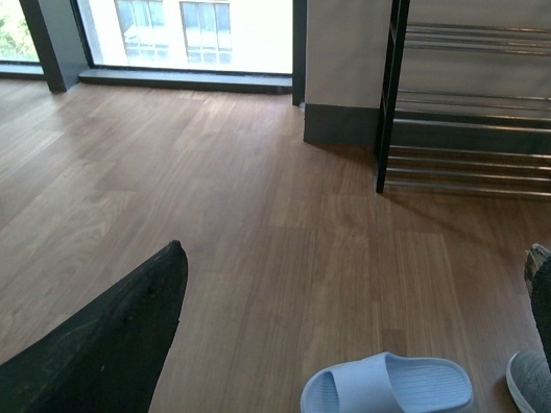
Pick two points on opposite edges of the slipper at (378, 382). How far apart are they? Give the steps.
Physical size ~ 22.4 cm
Opposite edges: (308, 382), (470, 382)
Size in the image = 470 - 308 = 162 px
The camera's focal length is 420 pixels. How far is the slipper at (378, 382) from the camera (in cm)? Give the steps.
Depth = focal length * physical size / size in the image = 420 * 22.4 / 162 = 58.1 cm
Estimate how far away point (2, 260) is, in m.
0.779
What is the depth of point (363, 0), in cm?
98.9
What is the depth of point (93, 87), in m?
1.559
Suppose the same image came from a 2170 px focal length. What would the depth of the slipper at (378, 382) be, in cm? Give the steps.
Depth = focal length * physical size / size in the image = 2170 * 22.4 / 162 = 300.0 cm
